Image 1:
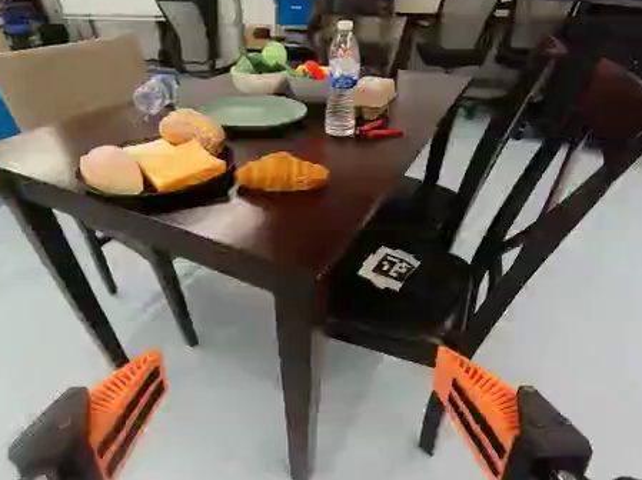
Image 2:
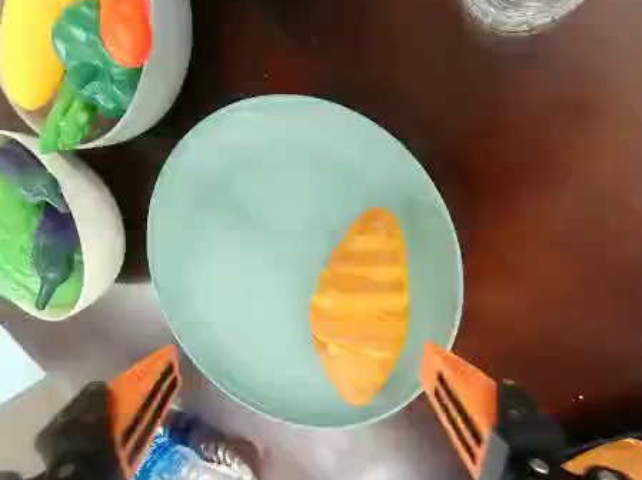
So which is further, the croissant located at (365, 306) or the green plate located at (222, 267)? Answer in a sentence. Of the croissant located at (365, 306) and the green plate located at (222, 267), the one with the larger depth is the green plate.
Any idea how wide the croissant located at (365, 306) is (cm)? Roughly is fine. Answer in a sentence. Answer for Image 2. The real width of the croissant located at (365, 306) is roughly 6 cm.
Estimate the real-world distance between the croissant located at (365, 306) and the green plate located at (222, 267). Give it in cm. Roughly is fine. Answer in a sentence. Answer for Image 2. The segment joining the croissant located at (365, 306) and the green plate located at (222, 267) has a length of 13 cm.
